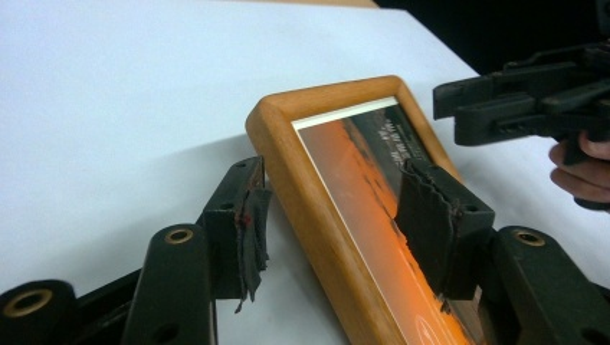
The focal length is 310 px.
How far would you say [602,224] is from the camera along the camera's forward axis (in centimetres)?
33.6

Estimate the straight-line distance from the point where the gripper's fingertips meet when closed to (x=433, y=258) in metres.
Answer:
0.04

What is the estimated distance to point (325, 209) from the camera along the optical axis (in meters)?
0.14

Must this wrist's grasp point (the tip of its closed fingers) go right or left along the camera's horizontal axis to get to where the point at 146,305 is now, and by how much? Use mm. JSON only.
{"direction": "left", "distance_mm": 36}

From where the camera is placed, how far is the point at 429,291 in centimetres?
15.4

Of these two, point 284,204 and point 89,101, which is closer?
point 284,204

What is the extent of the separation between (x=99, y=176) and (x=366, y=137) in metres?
0.14

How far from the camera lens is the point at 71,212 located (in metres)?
0.14

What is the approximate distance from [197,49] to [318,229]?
0.19m

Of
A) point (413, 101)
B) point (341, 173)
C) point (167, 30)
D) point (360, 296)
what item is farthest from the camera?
point (167, 30)

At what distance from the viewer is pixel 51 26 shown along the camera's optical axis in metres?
0.20

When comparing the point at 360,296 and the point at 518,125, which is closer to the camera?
the point at 360,296

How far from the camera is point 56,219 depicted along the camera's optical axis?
5.36 inches

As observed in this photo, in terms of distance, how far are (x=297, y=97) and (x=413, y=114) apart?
0.09 m

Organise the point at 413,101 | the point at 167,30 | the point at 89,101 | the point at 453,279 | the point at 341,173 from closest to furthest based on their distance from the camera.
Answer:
1. the point at 453,279
2. the point at 341,173
3. the point at 89,101
4. the point at 413,101
5. the point at 167,30

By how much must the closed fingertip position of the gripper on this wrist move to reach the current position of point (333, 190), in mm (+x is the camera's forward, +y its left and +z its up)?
(34, -3, -2)

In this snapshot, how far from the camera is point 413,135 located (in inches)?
7.86

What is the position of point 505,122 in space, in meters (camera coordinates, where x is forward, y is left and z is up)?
(0.172, -0.112, 0.027)

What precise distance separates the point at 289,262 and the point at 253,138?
7.1 centimetres

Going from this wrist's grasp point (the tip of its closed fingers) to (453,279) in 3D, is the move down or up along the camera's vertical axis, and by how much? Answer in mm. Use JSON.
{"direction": "down", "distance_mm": 19}

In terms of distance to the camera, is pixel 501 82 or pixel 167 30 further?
pixel 167 30

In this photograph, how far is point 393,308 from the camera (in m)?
0.14

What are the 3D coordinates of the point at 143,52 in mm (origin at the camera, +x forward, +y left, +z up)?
(220, 114, 85)

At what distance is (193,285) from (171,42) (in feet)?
0.77

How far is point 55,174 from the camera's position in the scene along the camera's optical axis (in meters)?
0.15

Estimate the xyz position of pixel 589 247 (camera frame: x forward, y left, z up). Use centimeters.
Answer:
(29.9, -27.6, -7.4)

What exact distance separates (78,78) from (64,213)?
9.3cm
